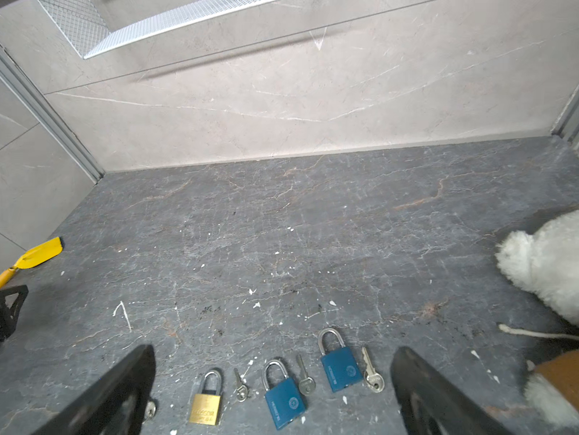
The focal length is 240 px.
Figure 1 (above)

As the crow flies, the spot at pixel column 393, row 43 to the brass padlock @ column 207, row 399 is 59.1 centimeters.
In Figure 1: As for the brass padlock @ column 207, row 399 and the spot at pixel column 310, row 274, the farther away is the spot at pixel column 310, row 274.
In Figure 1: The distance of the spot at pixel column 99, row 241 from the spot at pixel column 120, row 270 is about 12.9 centimeters.
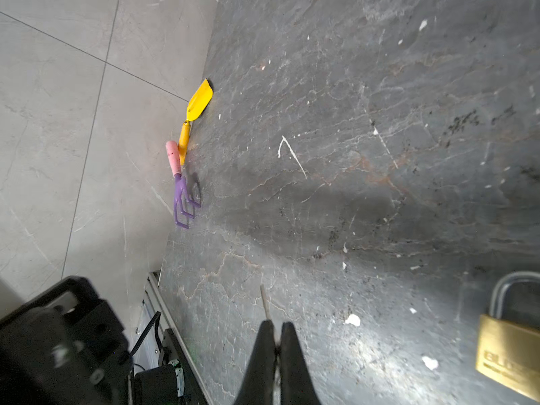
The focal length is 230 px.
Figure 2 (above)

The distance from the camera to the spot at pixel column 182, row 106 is 60.5 centimeters.
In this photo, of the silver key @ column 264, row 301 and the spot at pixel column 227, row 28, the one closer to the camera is the silver key @ column 264, row 301.
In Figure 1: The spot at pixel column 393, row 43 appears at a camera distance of 44.2 centimeters.
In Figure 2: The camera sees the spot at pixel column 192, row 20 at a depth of 58.8 centimeters.
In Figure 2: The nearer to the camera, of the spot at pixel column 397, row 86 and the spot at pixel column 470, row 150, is the spot at pixel column 470, row 150.
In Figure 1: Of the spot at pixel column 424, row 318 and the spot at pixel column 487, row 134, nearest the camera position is the spot at pixel column 424, row 318.
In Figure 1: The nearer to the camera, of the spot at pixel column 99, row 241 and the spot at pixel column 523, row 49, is the spot at pixel column 523, row 49.
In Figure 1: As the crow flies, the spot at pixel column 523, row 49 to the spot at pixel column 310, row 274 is 49.6 centimeters.
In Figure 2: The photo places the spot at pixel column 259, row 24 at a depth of 36.4 centimeters.
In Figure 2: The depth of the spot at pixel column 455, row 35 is 15.0 centimeters.
